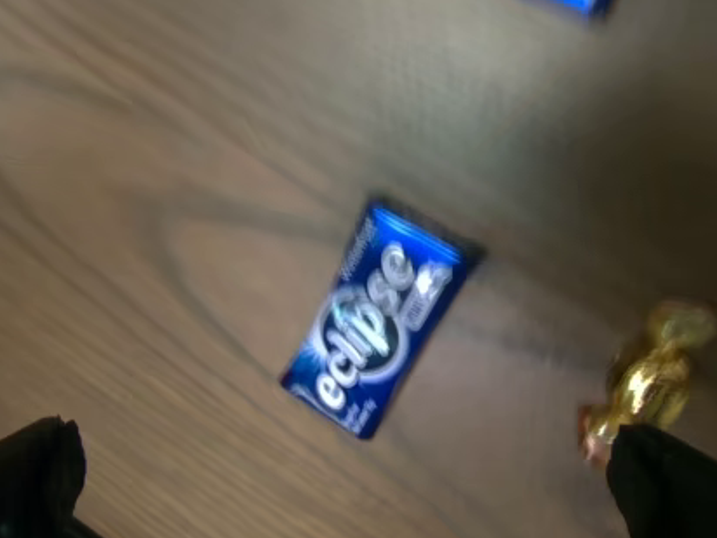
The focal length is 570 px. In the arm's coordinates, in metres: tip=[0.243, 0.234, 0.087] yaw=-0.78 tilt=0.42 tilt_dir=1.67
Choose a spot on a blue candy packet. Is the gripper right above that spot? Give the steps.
Blue candy packet: pixel (376, 317)
Where the gripper would land: (442, 293)
Gap right in the image ≈ -0.021 m
Gap up in the image ≈ -0.010 m
Image right, in the arm's axes = (cos(yaw), sin(yaw)) = (cos(-0.78), sin(-0.78)) = (0.711, -0.703)
Image up, in the arm's axes = (-sin(yaw), cos(yaw)) = (0.703, 0.711)
Move = gap right × image right + gap up × image up = -0.021 × (0.711, -0.703) + (-0.010) × (0.703, 0.711) = (-0.022, 0.008) m
Goal = tip + move = (0.243, 0.234) + (-0.022, 0.008) = (0.221, 0.242) m
Length of the move = √((-0.022)² + 0.008²) = 0.023 m
Lined up (within 0.02 m)? 0.023 ≥ 0.02, so no
